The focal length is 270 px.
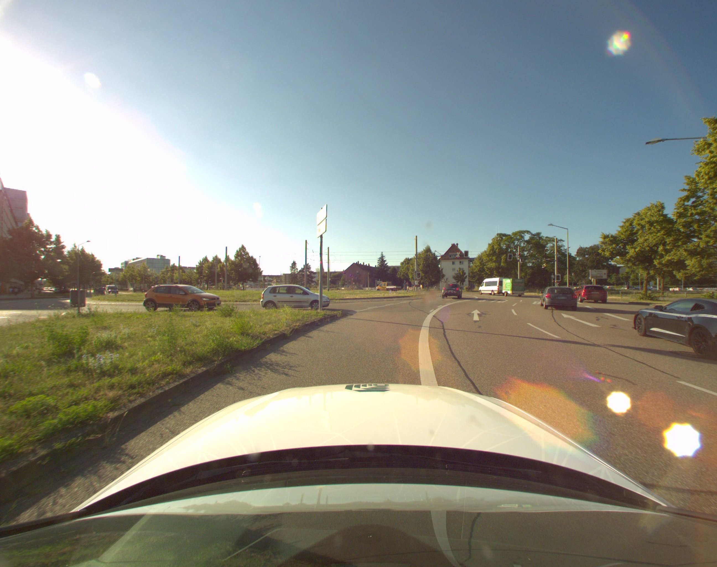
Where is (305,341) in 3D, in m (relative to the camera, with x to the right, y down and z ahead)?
(-1.50, 1.51, 6.92)

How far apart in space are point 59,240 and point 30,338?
199ft

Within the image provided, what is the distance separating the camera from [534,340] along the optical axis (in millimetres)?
7600

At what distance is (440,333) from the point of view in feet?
28.0

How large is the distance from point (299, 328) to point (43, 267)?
58861 millimetres

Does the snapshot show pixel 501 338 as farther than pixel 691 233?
No

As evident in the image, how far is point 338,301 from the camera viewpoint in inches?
839

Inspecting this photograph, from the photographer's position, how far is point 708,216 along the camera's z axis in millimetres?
17578

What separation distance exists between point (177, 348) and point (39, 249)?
62328 mm

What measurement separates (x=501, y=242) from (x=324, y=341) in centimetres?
5674

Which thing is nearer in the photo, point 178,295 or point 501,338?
point 501,338

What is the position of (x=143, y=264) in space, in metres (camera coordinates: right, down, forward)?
(-62.25, -4.82, 75.96)

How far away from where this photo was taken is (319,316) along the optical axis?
419 inches

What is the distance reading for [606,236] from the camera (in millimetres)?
28037

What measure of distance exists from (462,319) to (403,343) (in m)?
5.99

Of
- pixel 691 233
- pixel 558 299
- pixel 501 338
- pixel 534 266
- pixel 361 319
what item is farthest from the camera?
pixel 534 266

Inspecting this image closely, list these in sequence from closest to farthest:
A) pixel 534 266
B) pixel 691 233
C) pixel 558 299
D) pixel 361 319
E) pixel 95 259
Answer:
pixel 361 319
pixel 558 299
pixel 691 233
pixel 534 266
pixel 95 259

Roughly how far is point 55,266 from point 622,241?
7862 cm

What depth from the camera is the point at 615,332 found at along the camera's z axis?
9.21 meters

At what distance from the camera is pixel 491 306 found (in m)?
18.6

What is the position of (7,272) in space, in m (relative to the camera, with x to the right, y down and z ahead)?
(-49.39, -1.37, 37.19)

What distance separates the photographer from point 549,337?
8147 mm

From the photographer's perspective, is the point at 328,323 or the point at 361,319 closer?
the point at 328,323
